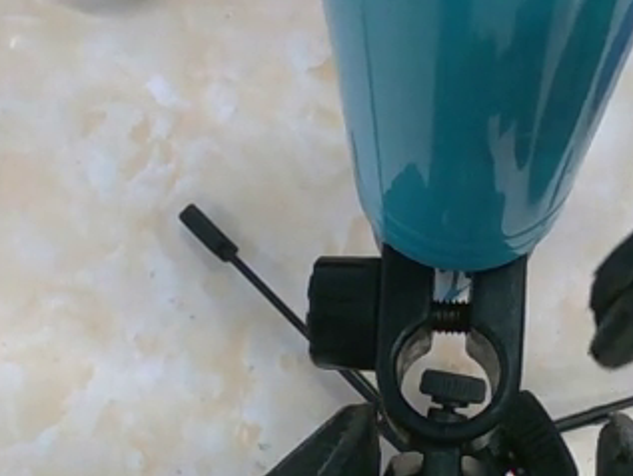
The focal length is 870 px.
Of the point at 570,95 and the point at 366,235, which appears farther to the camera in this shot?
the point at 366,235

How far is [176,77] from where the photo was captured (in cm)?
34.1

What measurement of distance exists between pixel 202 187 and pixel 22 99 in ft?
0.24

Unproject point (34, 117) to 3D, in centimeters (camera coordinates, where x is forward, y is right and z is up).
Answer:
(34.5, -10.0, 4.3)

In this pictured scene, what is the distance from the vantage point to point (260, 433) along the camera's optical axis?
31.3 centimetres

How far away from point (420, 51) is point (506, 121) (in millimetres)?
12

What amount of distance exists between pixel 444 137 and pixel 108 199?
10.24 inches

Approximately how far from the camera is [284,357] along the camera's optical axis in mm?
316

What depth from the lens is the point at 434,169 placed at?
0.10m

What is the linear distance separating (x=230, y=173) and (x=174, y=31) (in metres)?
0.06

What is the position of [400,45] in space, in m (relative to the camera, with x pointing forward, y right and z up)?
(0.081, 0.008, 0.018)

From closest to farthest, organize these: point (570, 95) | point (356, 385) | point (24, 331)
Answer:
point (570, 95) → point (356, 385) → point (24, 331)

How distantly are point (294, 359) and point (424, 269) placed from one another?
196 millimetres

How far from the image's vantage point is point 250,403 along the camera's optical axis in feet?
1.03

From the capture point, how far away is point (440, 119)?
0.290 ft

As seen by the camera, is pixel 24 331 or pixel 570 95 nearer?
pixel 570 95

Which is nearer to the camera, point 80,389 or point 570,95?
point 570,95

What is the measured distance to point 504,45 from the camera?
0.08m

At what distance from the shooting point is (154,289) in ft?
1.07

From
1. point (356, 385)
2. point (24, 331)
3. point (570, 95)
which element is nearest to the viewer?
point (570, 95)

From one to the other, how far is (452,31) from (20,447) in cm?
28.8

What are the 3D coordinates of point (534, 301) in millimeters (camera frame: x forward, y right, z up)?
(307, 79, -23)

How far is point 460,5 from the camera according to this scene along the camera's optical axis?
0.07 meters
